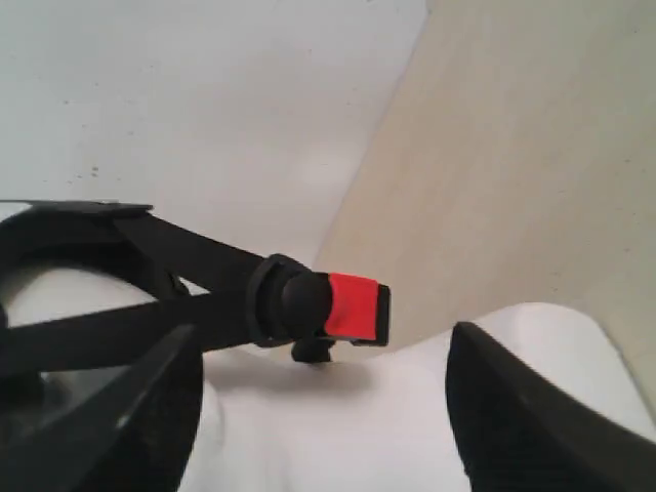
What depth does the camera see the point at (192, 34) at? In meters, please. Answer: approx. 0.527 m
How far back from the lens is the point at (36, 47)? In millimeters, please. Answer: approx. 512 mm
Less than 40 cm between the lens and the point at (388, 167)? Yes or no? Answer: no
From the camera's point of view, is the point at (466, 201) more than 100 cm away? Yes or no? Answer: no
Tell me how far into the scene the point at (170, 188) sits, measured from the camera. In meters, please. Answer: approx. 0.669 m
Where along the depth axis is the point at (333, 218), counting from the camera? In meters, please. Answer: approx. 0.750 m
